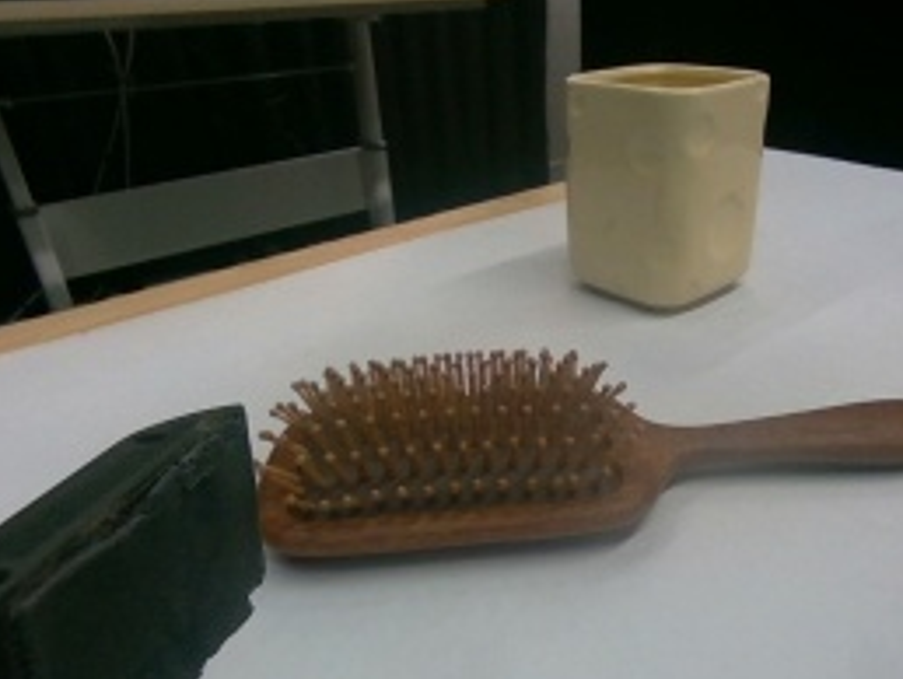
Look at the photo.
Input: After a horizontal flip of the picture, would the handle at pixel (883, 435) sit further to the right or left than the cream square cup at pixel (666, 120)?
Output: left
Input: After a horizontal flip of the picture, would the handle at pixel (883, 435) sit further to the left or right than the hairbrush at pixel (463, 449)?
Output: left
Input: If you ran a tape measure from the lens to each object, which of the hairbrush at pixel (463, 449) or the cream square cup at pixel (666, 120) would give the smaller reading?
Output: the hairbrush
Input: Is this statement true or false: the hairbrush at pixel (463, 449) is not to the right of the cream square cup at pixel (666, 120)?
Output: true
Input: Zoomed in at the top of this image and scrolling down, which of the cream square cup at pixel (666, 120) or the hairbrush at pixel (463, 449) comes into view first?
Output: the cream square cup
